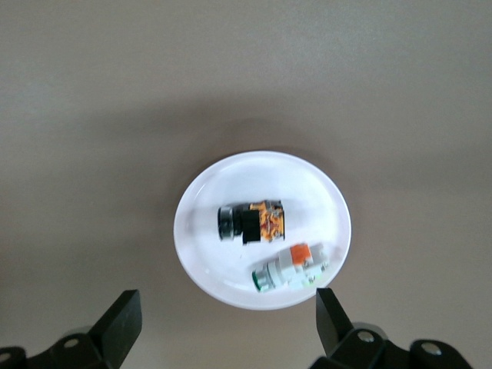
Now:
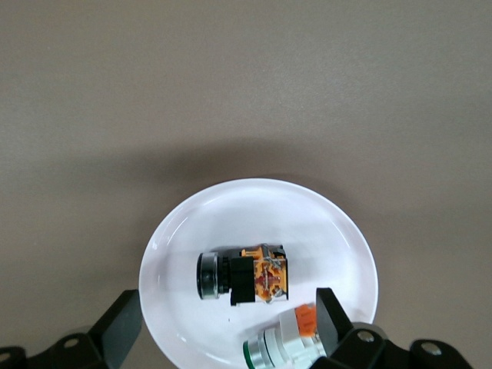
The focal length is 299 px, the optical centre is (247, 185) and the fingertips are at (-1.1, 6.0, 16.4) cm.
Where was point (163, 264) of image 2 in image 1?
[190, 215]
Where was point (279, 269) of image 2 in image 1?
[278, 218]
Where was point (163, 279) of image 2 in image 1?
[191, 227]
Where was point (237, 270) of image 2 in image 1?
[247, 220]
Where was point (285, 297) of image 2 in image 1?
[282, 238]
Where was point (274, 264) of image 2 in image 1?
[274, 214]
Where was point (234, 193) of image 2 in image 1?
[244, 162]
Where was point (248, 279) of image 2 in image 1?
[255, 225]
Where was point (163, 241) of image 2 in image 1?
[190, 199]
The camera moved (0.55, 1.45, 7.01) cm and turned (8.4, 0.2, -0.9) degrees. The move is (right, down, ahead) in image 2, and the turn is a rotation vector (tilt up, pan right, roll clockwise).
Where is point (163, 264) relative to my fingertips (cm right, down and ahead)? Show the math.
In image 1: (190, 215)
Lens distortion: small
Corrected for the turn = (190, 215) rotated by (-8.4, -0.2, 0.9) degrees = (187, 259)
Shift in x = 187 - 163 = 24 px
Pixels from centre = 187 - 247 = -60 px
Depth = (focal length * move right - pixels from centre * move ahead) / shift = (299 * 0.55 - (-60) * 7.01) / 24 = (164.45 - (-420.6)) / 24 = 585.05 / 24 = 24.4 cm
Right of the camera = (x - centre x) * depth / focal length = (163 - 247) * 24.4 / 299 = -6.9 cm
Down from the camera = (y - centre y) * depth / focal length = (264 - 185) * 24.4 / 299 = 6.4 cm
From the fingertips = (right, down, depth) - fingertips = (-6.9, 6.4, 24.4) - (-1.1, 6.0, 16.4) = (-5.8, 0.4, 8.0) cm
Would the fingertips close on that exact spot? no
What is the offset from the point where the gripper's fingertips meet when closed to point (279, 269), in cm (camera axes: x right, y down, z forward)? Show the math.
In image 1: (278, 218)
Lens distortion: small
Corrected for the turn = (278, 218) rotated by (-8.4, -0.2, 0.9) degrees = (277, 264)
Shift in y = 264 - 269 = -5 px, too small to triangulate
Depth ~ 21.5 cm
Right of the camera = (x - centre x) * depth / focal length = (279 - 247) * 21.5 / 299 = 2.3 cm
Down from the camera = (y - centre y) * depth / focal length = (269 - 185) * 21.5 / 299 = 6.0 cm
From the fingertips = (right, down, depth) - fingertips = (2.3, 6.0, 21.5) - (-1.1, 6.0, 16.4) = (3.4, 0.0, 5.1) cm
Would the fingertips close on that exact spot? no
